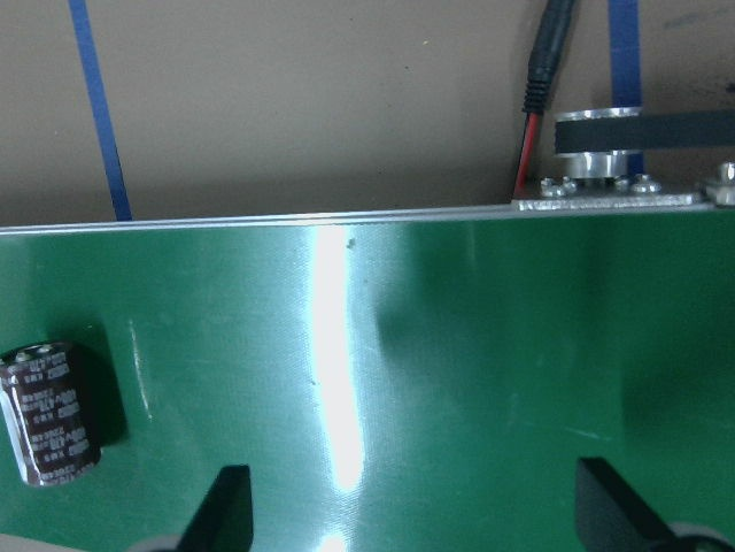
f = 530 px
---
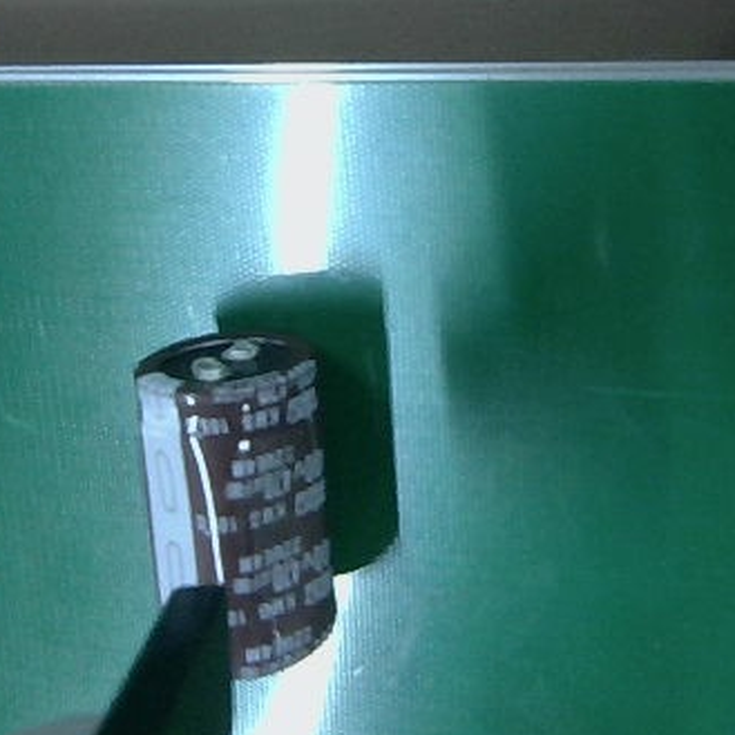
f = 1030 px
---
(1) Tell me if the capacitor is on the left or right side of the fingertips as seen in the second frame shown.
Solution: left
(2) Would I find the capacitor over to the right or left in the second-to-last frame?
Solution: left
